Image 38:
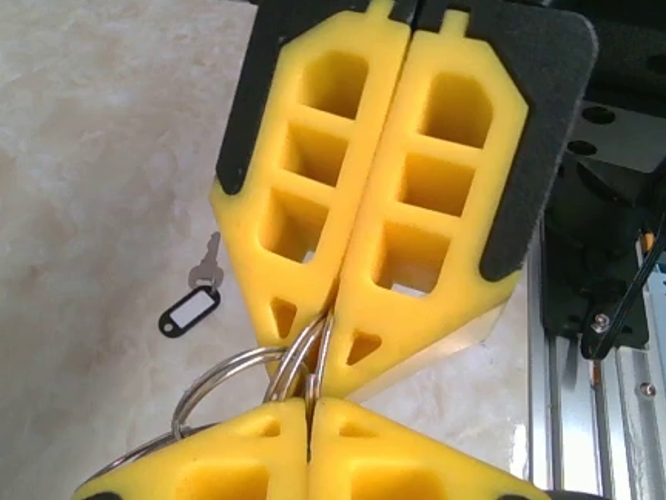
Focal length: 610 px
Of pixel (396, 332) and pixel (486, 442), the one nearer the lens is pixel (396, 332).
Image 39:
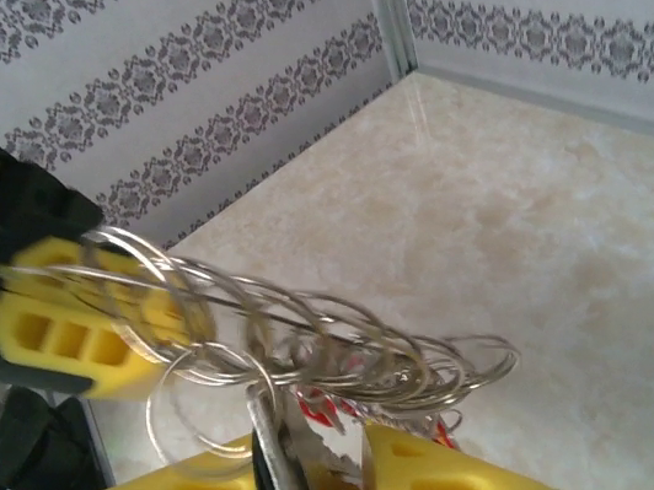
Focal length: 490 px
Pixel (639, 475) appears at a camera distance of 34.3 centimeters.
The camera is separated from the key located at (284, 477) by 7.0 centimeters.
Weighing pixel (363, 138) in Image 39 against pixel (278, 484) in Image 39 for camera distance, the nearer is pixel (278, 484) in Image 39.
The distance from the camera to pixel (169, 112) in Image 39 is 72.6 centimeters.
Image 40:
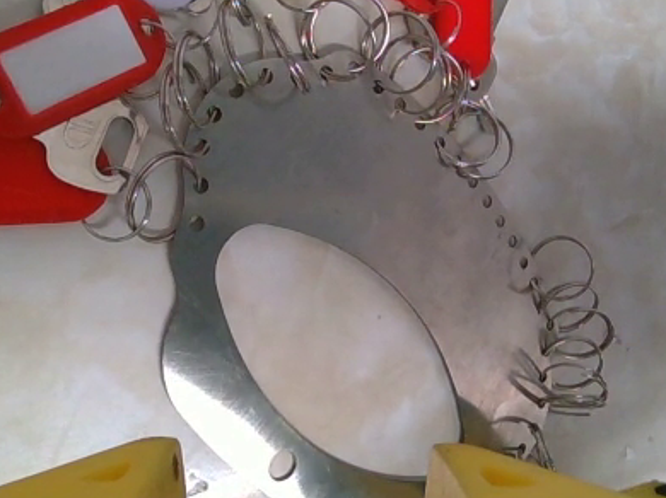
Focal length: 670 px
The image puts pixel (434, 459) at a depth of 9.1 centimeters.
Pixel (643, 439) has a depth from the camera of 29.6 centimeters.
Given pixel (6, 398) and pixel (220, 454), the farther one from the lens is pixel (220, 454).
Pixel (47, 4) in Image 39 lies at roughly 58.9 centimeters from the camera.
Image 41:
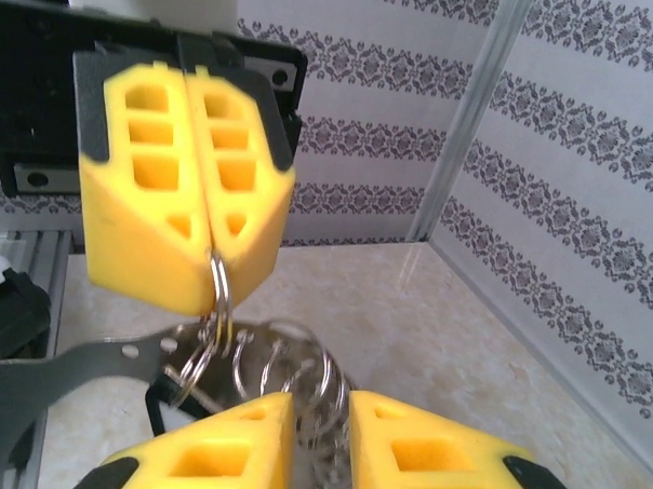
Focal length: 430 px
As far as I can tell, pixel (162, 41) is 12.9 centimeters from the camera.
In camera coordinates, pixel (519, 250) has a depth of 79.2 centimeters.
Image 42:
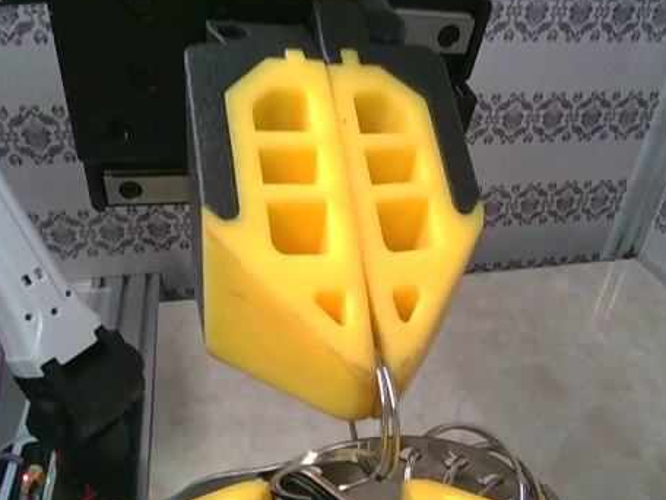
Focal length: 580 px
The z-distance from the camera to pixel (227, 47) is 11.1 centimeters.
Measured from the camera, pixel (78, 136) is 13.5 centimeters away.
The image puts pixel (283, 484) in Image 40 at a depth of 19.5 centimeters.
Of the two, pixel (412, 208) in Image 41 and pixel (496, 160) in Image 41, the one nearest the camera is pixel (496, 160) in Image 41.
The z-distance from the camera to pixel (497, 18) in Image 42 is 71.0 centimeters.
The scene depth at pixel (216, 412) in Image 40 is 18.0 centimeters.
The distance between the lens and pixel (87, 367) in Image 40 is 16.0 centimeters.
